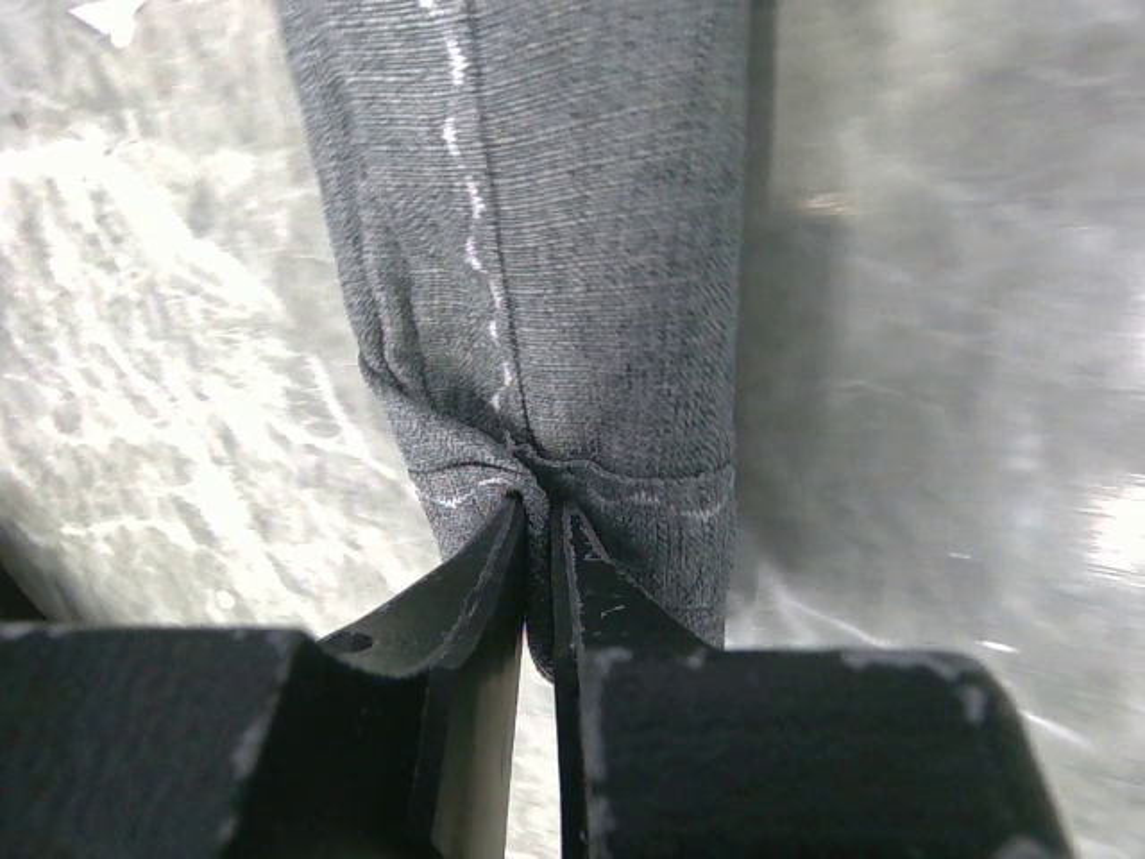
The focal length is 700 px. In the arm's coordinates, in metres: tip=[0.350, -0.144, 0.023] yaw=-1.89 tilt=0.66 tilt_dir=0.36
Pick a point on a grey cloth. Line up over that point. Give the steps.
Grey cloth: at (530, 161)
Spot straight below the gripper: (542, 517)
Error right in the image: about 0.000 m
Error up in the image: about 0.071 m
Image right, in the arm's axes = (cos(yaw), sin(yaw)) = (cos(-1.89), sin(-1.89)) = (-0.314, -0.949)
Image up, in the arm's axes = (-sin(yaw), cos(yaw)) = (0.949, -0.314)
Move = error right * image right + error up * image up = 0.000 * (-0.314, -0.949) + 0.071 * (0.949, -0.314) = (0.067, -0.022) m
Target = tip + move = (0.350, -0.144) + (0.067, -0.022) = (0.417, -0.166) m
Distance to move = sqrt(0.067^2 + (-0.022)^2) = 0.071 m
Already lined up (within 0.02 m)? 0.071 >= 0.02, so no
